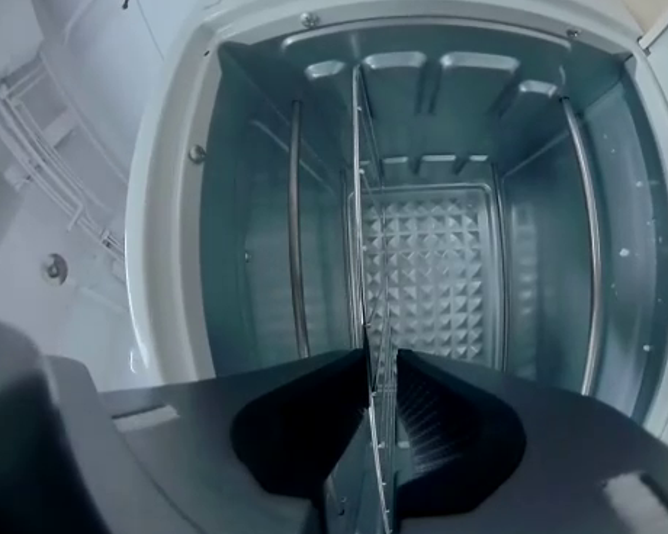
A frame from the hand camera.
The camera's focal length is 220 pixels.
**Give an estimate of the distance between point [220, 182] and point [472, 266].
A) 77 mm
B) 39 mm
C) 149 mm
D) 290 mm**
D

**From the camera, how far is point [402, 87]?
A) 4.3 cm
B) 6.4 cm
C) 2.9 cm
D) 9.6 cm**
D

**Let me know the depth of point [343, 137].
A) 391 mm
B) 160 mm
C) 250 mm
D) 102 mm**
B

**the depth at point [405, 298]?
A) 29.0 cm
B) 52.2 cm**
A

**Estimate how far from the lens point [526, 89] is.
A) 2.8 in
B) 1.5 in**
A

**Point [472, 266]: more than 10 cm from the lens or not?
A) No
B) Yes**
B

